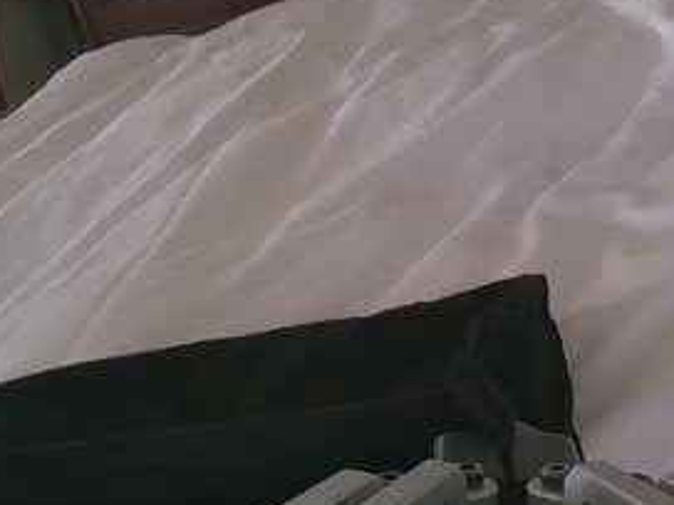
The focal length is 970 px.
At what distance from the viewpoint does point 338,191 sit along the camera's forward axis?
24.74 inches

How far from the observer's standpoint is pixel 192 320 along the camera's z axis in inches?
19.72

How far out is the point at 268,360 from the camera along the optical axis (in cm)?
40.2

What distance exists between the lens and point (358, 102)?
2.670 ft

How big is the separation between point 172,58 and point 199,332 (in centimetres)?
109.3

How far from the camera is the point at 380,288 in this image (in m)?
0.486

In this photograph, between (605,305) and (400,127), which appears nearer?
(605,305)

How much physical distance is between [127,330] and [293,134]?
1.092 ft

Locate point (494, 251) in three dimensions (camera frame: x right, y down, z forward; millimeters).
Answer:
(79, 0, 483)

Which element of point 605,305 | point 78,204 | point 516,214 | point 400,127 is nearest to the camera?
point 605,305

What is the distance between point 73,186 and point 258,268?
377 millimetres

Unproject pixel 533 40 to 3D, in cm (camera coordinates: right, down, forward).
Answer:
(17.8, -19.1, 86.1)

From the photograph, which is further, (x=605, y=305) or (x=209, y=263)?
(x=209, y=263)

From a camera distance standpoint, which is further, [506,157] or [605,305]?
[506,157]

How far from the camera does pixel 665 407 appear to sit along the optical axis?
33.1 cm

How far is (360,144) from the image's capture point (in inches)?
28.40

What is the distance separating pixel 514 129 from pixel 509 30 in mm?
313

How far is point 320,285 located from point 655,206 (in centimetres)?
17.4

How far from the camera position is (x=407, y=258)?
0.508 meters

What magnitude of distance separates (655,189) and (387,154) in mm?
224

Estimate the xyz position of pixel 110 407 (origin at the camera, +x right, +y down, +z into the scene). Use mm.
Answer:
(-91, 63, 412)

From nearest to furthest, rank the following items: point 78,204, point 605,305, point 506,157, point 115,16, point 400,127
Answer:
point 605,305, point 506,157, point 400,127, point 78,204, point 115,16

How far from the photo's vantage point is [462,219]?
537 millimetres
